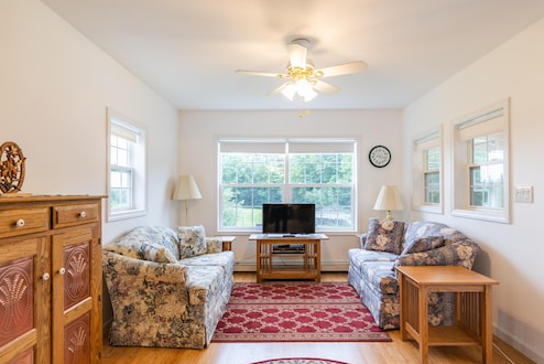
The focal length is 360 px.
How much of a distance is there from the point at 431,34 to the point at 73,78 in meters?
2.84

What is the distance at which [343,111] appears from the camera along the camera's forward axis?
221 inches

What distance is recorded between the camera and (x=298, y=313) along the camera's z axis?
148 inches

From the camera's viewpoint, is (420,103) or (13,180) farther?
(420,103)

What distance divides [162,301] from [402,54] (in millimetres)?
3015

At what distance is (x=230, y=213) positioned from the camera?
229 inches

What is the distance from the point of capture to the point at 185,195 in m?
5.17

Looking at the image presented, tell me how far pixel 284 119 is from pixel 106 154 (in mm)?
2996

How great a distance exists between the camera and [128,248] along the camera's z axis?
316 cm

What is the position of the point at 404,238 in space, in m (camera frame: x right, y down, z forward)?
(1.71, 0.73, 4.60)

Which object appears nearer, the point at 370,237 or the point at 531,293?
the point at 531,293

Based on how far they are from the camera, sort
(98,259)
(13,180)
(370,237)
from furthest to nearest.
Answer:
(370,237) → (98,259) → (13,180)

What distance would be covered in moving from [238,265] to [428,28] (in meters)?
4.20

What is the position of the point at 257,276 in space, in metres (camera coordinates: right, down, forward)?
(-0.20, 1.28, 4.95)

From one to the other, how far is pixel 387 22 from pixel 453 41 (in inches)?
29.6

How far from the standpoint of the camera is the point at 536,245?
8.63 ft

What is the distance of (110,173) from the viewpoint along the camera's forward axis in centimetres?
350

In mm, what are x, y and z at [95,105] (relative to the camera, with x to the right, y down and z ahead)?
(-1527, -664, 3110)

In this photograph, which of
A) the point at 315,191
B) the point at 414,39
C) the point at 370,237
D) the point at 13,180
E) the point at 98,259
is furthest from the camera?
the point at 315,191

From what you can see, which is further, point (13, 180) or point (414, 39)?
point (414, 39)

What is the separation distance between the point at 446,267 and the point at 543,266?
0.71 m

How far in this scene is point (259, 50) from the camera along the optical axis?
3123 mm

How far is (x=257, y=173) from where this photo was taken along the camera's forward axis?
5830 millimetres
